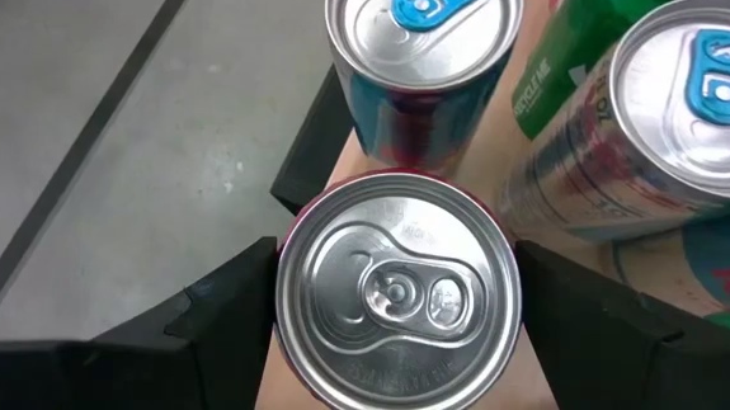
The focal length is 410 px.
**Question:** Which is closer to the gripper's jaws: the silver can @ (398, 295), or the slim blue-tabbed can @ (423, 8)?
**Answer:** silver can

